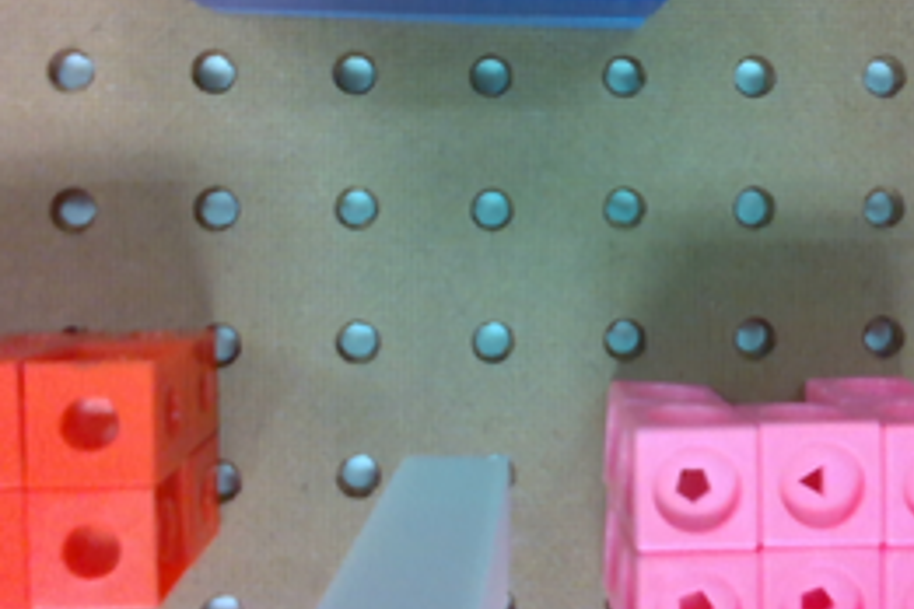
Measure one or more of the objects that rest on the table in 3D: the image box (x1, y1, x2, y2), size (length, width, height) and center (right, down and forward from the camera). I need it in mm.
red block: [25, 332, 217, 490], [20, 20, 39], [-53, 15, 189] mm
red block: [182, 438, 221, 564], [17, 2, 20], [-44, 33, 200] mm

